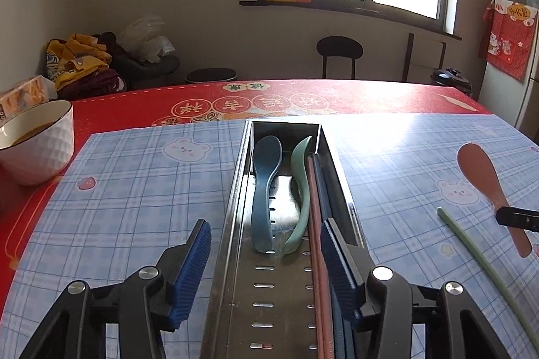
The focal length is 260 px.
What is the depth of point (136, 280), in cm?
7.0
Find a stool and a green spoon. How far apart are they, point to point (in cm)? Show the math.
Stool: at (202, 75), depth ≈ 109.6 cm
Green spoon: at (294, 238), depth ≈ 19.2 cm
Difference in the image plane ≈ 53.1 cm
Depth difference = 109.6 − 19.2 = 90.4 cm
Straight-line distance = √(difference in the image plane² + depth difference²) = √(53.1² + 90.4²) = 104.8 cm
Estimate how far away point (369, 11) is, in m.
1.179
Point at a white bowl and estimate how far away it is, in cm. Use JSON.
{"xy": [51, 146], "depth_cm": 23.9}
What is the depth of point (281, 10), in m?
1.117
